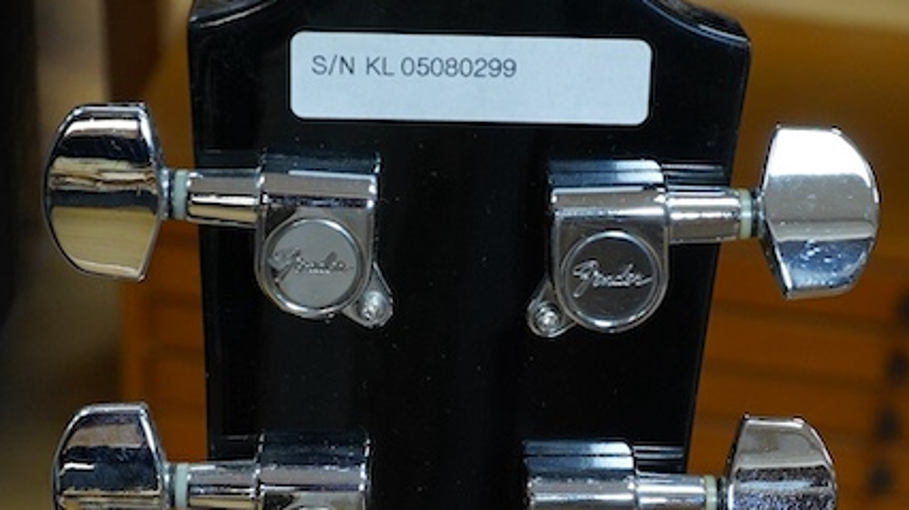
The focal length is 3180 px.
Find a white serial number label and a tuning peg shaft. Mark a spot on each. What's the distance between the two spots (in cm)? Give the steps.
White serial number label: at (466, 77), depth ≈ 45.2 cm
Tuning peg shaft: at (259, 199), depth ≈ 44.7 cm
Difference in the image plane ≈ 3.4 cm
Depth difference = 45.2 - 44.7 = 0.5 cm
Total distance = √(difference in the image plane² + depth difference²) = √(3.4² + 0.5²) = 3.4 cm
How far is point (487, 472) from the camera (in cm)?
48.5
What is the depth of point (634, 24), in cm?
44.9
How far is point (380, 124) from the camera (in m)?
0.456
